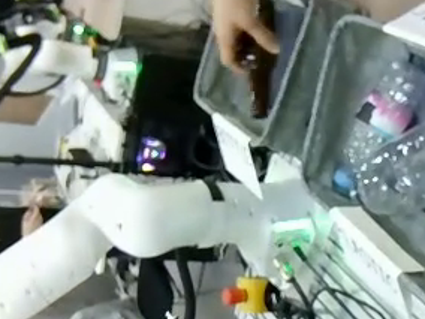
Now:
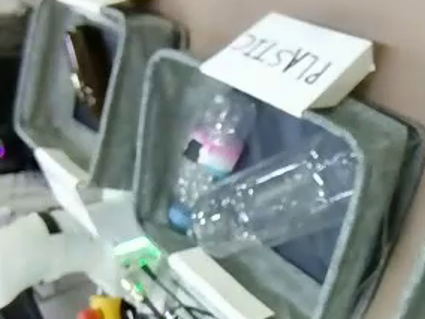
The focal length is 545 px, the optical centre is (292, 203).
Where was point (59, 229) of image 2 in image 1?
[221, 198]
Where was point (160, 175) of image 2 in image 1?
[331, 140]
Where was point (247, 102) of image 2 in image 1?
[420, 73]
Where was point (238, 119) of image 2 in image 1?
[411, 88]
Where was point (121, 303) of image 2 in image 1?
[267, 285]
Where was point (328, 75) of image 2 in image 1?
out of view
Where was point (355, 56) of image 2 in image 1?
out of view
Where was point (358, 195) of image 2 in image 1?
out of view
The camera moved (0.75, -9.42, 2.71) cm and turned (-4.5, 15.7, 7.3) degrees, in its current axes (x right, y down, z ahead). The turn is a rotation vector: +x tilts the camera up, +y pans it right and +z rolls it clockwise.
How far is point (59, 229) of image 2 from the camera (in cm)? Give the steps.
In image 1: (221, 198)
Lens distortion: too large to triangulate
Estimated depth ≈ 91.4 cm
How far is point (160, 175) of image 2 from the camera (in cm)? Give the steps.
In image 1: (331, 140)
Lens distortion: small
Without the rotation = (331, 140) rotated by (4.5, -15.7, -7.3) degrees = (168, 99)
Parallax in y = 99 - 175 = -76 px
Pixels from centre = 99 - 203 = -104 px
Depth = (focal length * move down - pixels from centre * move ahead) / parallax = (545 * (-9.42) - (-104) * 2.71) / (-76) = (-5133.9 - (-281.84)) / (-76) = -4852.06 / (-76) = 63.8 cm
